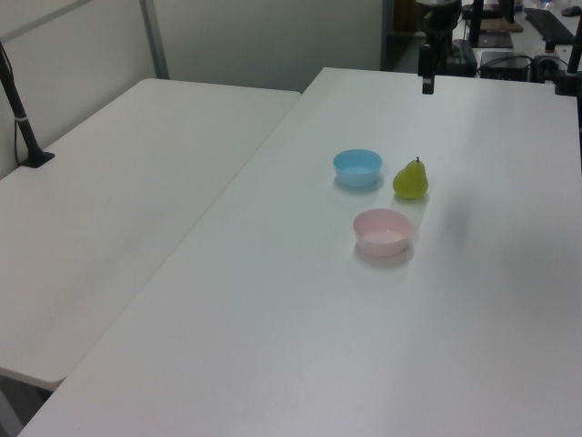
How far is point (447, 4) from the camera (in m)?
1.003
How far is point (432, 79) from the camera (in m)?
1.069
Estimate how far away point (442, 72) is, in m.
1.148
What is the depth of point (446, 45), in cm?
108.4
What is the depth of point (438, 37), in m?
1.039
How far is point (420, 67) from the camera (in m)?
1.041
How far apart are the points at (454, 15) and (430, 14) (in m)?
0.044
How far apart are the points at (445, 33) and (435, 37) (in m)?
0.019
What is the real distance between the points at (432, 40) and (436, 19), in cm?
3.9
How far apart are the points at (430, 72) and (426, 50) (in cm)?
4.1
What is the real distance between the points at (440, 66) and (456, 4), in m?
0.147
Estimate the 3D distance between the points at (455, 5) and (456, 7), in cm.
1.4
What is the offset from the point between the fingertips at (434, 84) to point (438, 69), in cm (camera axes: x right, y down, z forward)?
1.5, -3.6, 2.3
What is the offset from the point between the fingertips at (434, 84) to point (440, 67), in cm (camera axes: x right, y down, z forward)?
1.8, -3.8, 1.9
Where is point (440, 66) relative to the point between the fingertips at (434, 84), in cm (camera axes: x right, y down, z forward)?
1.8, -4.0, 1.8
